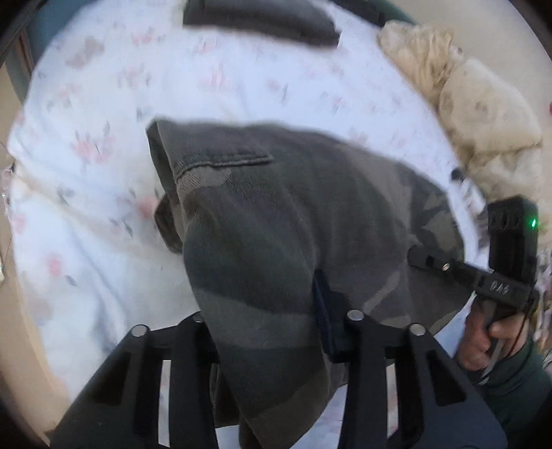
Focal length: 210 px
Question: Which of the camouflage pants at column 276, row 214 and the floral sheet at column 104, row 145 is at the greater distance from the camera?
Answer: The floral sheet

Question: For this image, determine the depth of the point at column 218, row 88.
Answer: ~7.9 inches

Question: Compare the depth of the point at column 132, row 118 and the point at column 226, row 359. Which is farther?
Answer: The point at column 132, row 118

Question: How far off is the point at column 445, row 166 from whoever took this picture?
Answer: ~15.3 inches

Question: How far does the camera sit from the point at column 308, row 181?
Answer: ~4.7 inches

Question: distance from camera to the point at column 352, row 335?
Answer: ~2.7 inches

